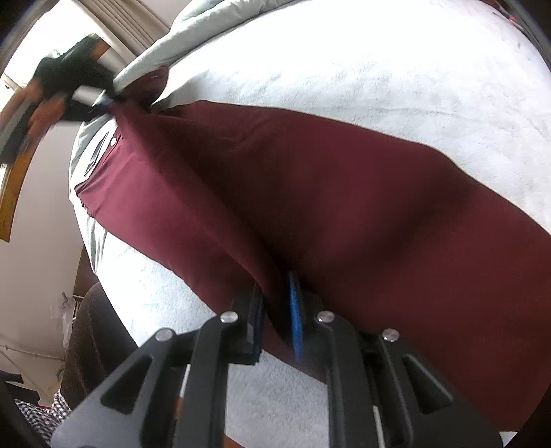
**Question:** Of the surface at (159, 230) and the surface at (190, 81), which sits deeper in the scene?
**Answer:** the surface at (190, 81)

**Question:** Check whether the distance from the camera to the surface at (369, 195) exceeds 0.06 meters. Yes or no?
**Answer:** yes

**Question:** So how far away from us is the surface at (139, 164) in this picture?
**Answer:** about 0.257 meters

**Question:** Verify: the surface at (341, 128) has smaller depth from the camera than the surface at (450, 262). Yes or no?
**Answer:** no

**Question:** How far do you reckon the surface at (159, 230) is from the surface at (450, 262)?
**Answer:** about 0.255 meters

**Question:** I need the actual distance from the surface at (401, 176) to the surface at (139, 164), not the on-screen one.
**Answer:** about 0.325 meters

